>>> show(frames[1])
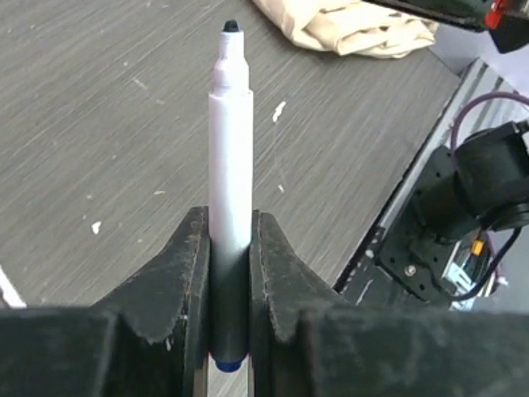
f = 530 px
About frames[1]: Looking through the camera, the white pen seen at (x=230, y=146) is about 10cm away.
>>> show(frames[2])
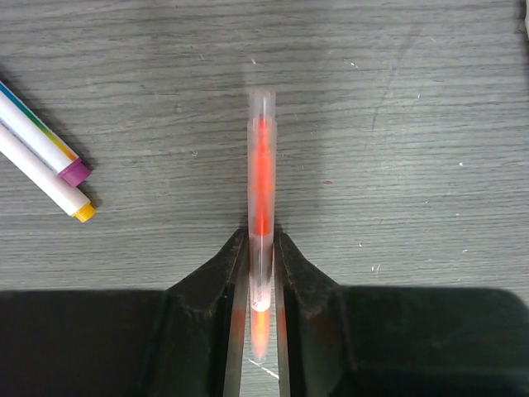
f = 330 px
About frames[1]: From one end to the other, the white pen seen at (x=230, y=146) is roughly 8cm.
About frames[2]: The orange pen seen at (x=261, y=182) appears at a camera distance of 12cm.
